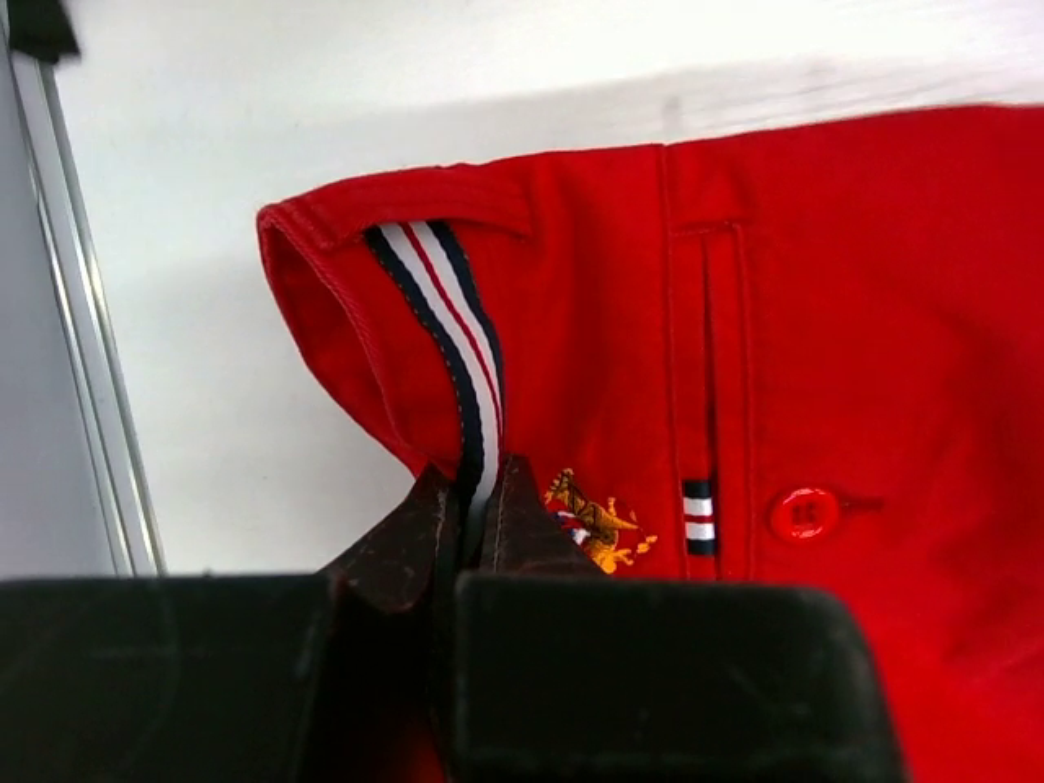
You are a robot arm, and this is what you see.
Is a small rightward camera yaw a good way to centre the red button at [806, 513]? Answer: yes
Drag the red fabric at [795, 309] horizontally toward the nearest side edge of the frame. Which of its sides is at the back, left or right? Answer: left
